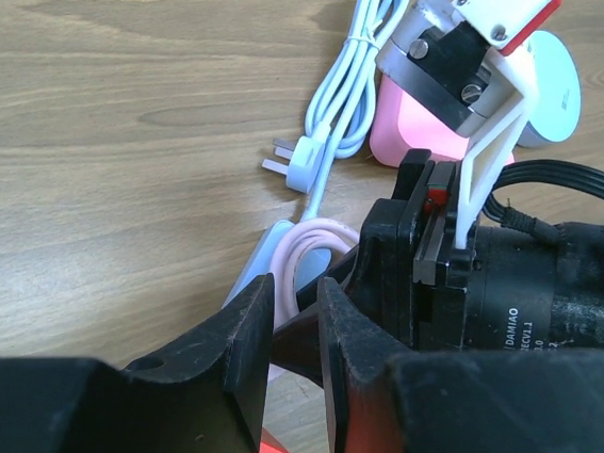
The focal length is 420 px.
Operator: How far off is the spot at [85, 19] from whoever took this picture, in cm?
Robot: 26.3
Operator: Along the viewing direction, how far away is the spot at [309, 14], in cm?
Robot: 32.6
Operator: Is the spot at [332, 289] at a shallower depth than the spot at [71, 354]?
Robot: yes
